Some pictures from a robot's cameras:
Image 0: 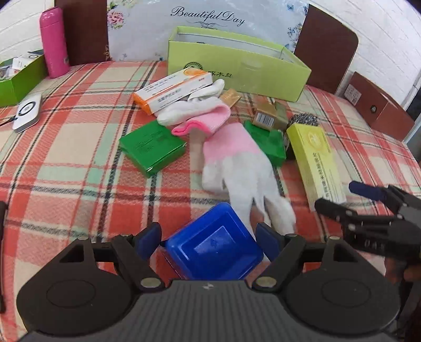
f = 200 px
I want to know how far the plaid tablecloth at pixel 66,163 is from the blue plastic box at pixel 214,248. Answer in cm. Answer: 21.2 cm.
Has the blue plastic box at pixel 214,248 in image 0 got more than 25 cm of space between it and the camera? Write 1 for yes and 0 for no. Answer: 0
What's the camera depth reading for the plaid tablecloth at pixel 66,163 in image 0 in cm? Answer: 20.3 cm.
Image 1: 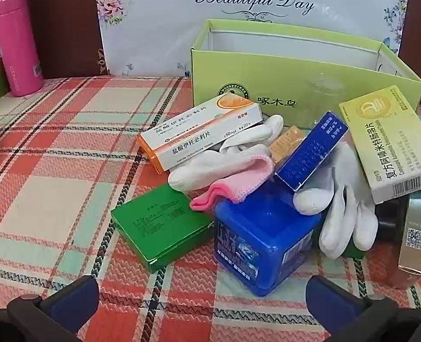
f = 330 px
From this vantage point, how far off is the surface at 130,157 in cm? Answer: 33.7 cm.
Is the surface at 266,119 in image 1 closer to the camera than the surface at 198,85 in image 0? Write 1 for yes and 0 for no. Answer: 0
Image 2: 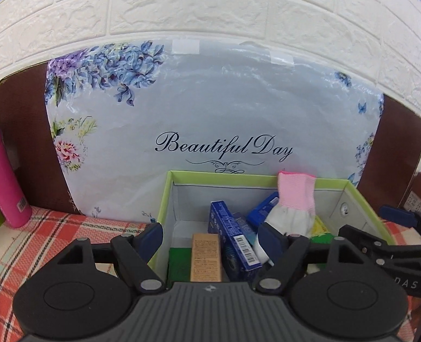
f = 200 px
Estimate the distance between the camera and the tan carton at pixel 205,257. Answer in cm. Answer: 19.9 cm.
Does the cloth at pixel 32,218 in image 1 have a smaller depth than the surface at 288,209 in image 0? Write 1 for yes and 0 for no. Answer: 0
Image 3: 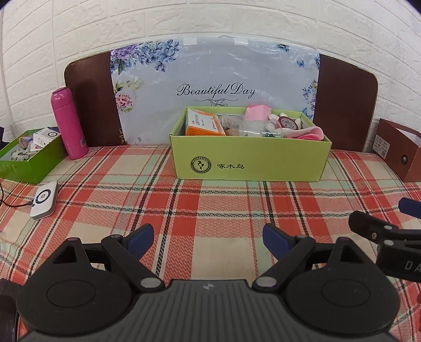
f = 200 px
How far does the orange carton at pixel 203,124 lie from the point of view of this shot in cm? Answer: 33.3 cm.
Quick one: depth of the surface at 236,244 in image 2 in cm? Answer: 20.4 cm.
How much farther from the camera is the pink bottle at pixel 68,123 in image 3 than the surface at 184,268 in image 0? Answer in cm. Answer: 27.6 cm.
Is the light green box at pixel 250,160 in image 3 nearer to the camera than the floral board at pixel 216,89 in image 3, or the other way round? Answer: The light green box.
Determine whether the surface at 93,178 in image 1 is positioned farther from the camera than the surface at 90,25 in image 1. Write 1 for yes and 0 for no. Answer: 0
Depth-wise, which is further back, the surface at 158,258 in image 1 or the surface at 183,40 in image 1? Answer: The surface at 183,40 in image 1.
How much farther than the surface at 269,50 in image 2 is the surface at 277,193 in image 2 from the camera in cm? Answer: 7.3 cm.
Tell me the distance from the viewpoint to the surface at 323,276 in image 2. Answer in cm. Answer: 5.7 cm.
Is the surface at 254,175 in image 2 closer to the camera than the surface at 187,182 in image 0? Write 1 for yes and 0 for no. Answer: 0
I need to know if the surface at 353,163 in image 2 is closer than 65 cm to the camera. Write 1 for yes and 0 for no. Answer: 1
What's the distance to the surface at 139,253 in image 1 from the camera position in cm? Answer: 22.9 cm.
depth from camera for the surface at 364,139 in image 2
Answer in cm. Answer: 24.2 cm.
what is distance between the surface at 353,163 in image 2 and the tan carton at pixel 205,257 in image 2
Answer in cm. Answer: 26.2 cm.
